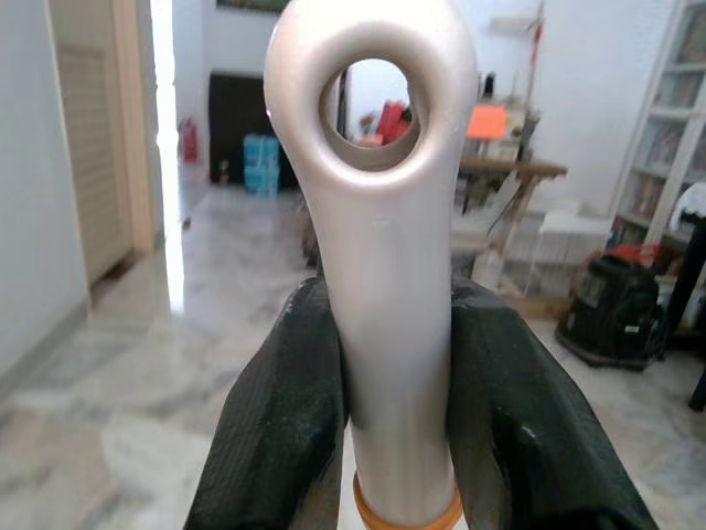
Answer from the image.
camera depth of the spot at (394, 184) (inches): 2.4
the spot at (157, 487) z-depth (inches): 39.2
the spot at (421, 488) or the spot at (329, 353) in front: spot at (329, 353)
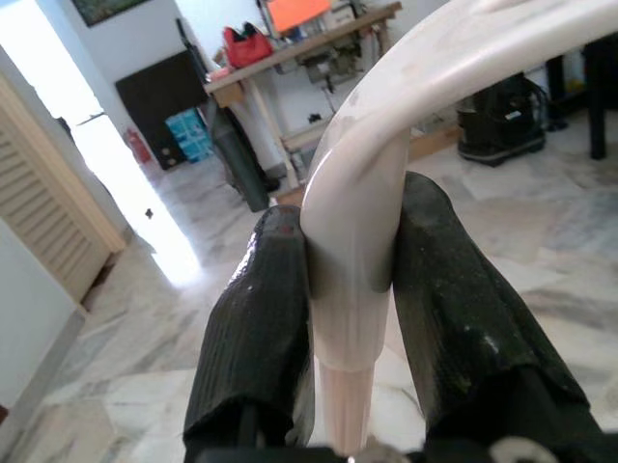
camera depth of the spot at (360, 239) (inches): 3.0
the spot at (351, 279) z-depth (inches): 3.3
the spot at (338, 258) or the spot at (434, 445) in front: spot at (338, 258)
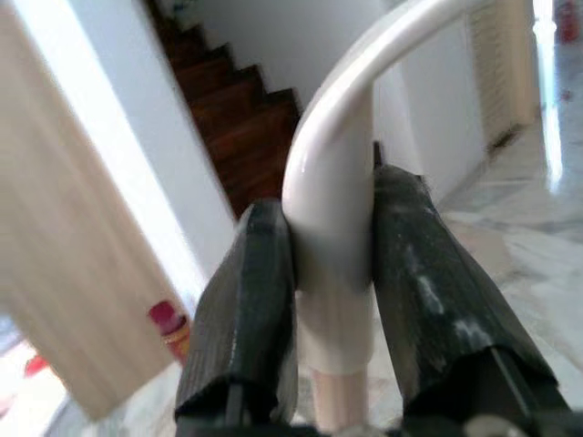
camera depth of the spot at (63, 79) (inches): 39.5
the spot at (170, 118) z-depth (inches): 33.9
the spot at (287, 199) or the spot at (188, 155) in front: spot at (287, 199)
